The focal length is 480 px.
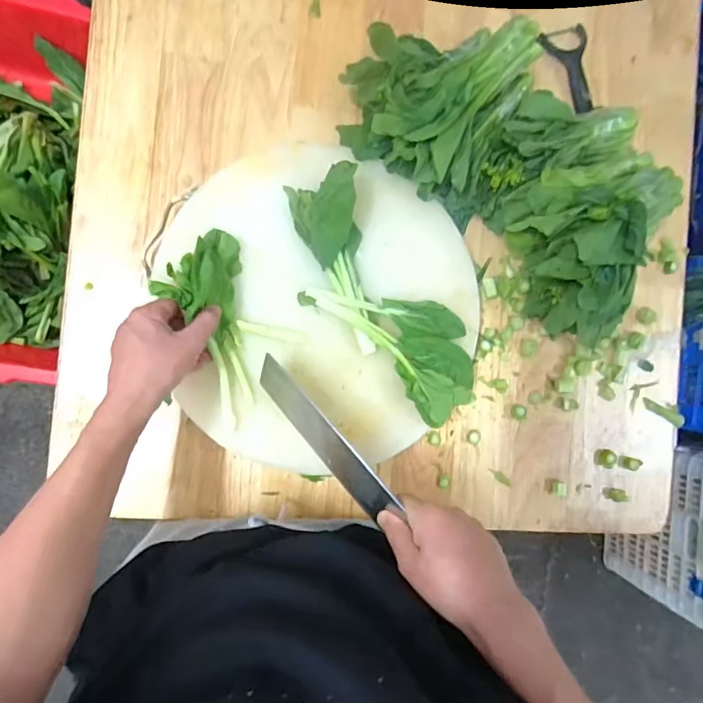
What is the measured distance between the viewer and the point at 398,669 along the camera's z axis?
0.297m

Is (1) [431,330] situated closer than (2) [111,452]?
No

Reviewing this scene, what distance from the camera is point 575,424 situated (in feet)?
2.038

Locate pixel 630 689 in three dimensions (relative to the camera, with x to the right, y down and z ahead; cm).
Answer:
(81.9, 99.3, 140.2)

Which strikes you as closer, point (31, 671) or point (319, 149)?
point (31, 671)

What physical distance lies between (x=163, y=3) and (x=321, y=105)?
0.717 ft

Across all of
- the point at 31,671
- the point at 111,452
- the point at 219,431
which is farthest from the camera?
the point at 219,431

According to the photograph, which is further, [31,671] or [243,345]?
[243,345]

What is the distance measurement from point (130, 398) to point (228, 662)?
21.1cm

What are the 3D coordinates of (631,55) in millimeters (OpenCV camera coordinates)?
(384, -405, 654)

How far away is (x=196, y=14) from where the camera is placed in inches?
22.57

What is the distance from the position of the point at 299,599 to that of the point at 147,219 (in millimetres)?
444

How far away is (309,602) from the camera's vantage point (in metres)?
0.348

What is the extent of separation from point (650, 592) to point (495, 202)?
3.945 feet

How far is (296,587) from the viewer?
363 mm

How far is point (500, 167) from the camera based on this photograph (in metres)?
0.562

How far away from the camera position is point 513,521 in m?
0.610

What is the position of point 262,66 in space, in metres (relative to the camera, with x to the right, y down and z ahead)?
(-0.108, -0.347, 0.582)

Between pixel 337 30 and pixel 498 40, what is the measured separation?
20.2 centimetres

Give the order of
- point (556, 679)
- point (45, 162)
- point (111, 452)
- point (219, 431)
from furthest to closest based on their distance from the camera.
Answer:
point (45, 162)
point (219, 431)
point (111, 452)
point (556, 679)

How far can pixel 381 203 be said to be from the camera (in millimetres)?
556

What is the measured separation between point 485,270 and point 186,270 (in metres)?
0.360

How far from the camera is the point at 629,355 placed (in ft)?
2.046
